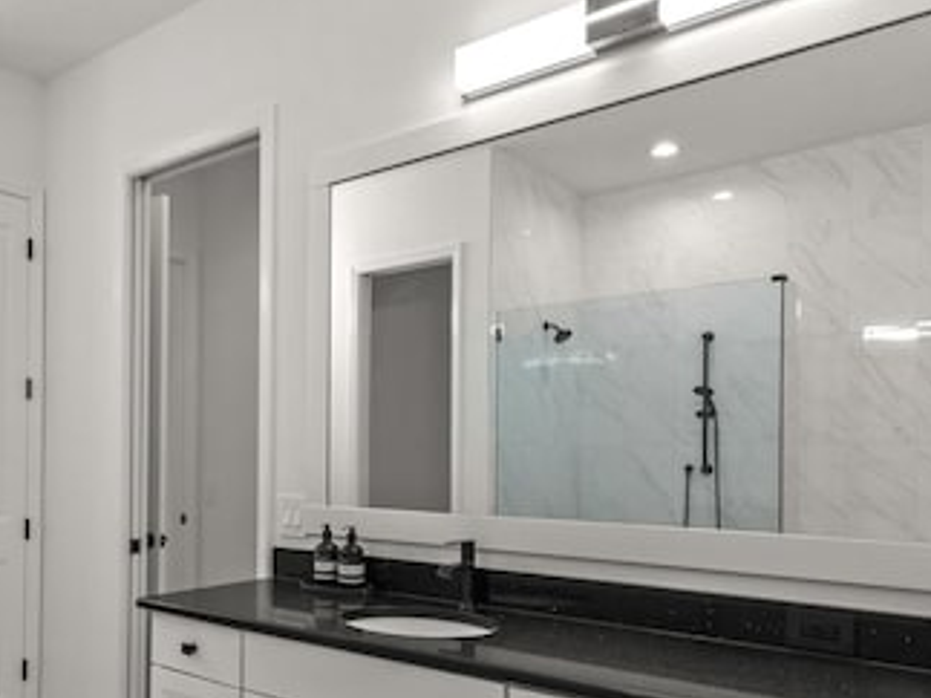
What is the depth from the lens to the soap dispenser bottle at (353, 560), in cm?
243.8
